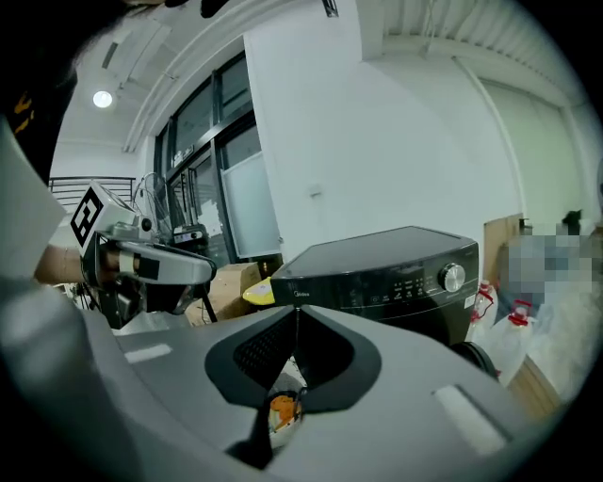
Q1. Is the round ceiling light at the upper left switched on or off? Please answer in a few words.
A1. Switched on.

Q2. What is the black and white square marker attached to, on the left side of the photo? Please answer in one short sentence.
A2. The marker is on a white block mounted on the hand-held gripper device at the left.

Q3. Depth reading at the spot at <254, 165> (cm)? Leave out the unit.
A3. 161

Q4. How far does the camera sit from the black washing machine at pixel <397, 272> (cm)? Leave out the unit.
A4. 28

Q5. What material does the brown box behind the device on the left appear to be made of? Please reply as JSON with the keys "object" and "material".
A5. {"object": "brown box", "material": "cardboard"}

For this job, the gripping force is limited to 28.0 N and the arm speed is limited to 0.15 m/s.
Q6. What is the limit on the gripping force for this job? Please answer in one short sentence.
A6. The gripping force is limited to 28.0 N.

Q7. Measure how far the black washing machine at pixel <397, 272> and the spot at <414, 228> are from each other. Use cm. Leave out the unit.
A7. 46

